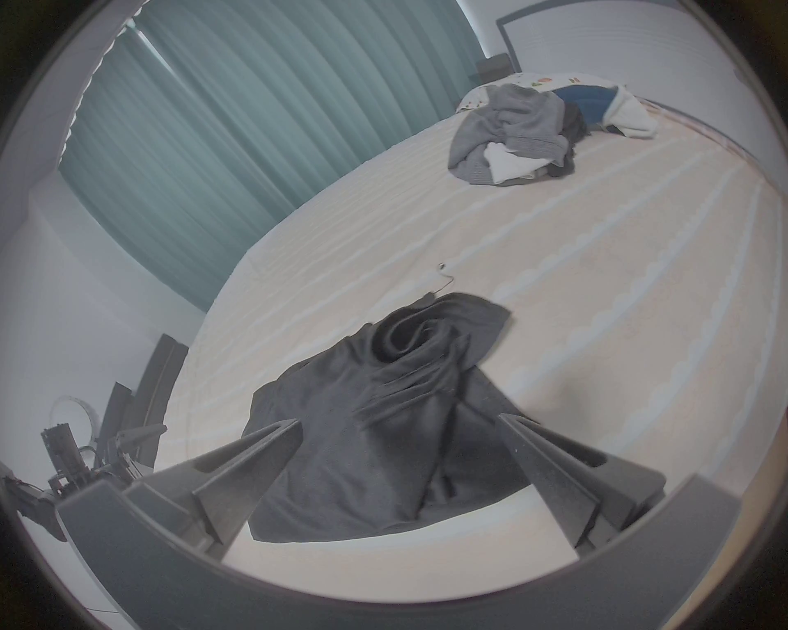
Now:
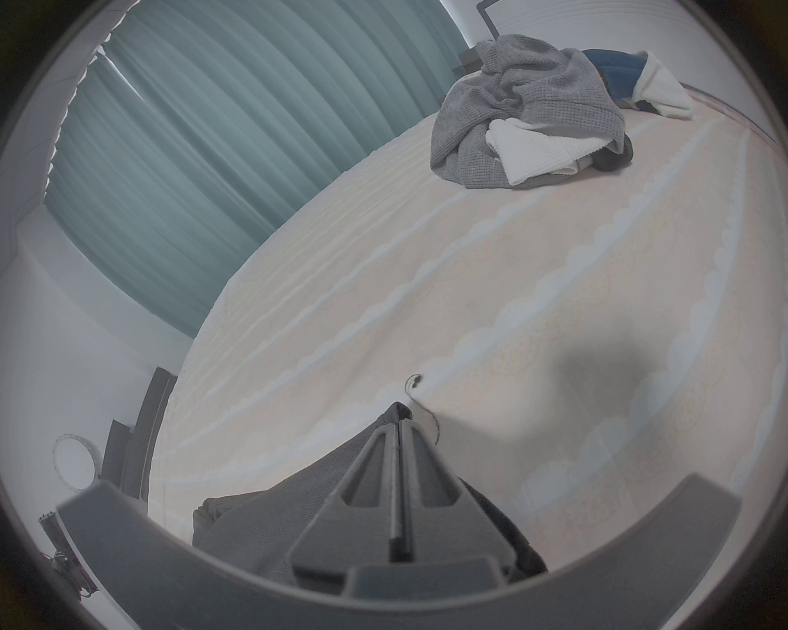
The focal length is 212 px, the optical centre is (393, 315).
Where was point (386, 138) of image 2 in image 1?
[404, 135]
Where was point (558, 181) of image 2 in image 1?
[523, 182]
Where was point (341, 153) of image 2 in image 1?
[361, 144]
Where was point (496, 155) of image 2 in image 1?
[489, 165]
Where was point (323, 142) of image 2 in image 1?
[346, 133]
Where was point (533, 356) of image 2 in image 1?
[494, 251]
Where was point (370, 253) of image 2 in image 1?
[407, 218]
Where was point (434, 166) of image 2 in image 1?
[449, 168]
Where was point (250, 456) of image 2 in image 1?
[323, 334]
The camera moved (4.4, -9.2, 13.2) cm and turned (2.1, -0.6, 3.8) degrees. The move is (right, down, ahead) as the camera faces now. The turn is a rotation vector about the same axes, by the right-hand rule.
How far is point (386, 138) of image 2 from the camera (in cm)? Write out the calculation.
Same point in image 1: (404, 135)
Lens distortion: too large to triangulate
Depth by eye ≈ 103.7 cm
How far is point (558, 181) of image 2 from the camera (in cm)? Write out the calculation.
Same point in image 1: (523, 182)
Lens distortion: too large to triangulate
Depth by eye ≈ 13.9 cm
